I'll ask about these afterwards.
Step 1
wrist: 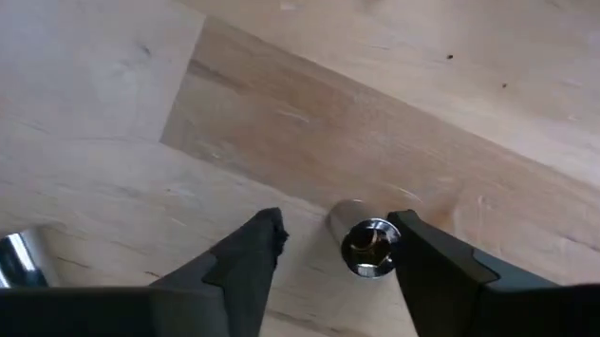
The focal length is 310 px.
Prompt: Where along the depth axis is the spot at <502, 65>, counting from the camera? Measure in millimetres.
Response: 106 mm.

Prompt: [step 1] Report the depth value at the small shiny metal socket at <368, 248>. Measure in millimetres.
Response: 84 mm.

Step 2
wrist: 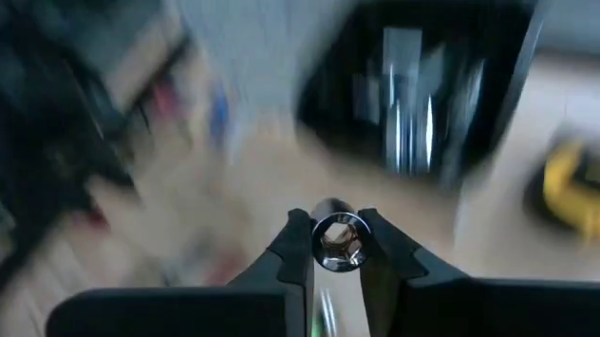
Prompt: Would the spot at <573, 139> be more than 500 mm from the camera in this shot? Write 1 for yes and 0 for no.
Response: 0

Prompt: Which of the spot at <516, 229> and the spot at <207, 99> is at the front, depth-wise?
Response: The spot at <516, 229>.

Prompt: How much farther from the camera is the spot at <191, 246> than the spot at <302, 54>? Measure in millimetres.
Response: 140 mm.

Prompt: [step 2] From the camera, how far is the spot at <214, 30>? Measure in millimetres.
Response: 333 mm.

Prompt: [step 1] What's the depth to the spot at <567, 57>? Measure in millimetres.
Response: 107 mm.

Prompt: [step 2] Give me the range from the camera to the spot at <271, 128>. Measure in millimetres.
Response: 479 mm.

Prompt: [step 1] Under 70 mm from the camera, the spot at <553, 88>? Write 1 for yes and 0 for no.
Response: 0

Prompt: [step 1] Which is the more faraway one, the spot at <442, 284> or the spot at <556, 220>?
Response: The spot at <556, 220>.

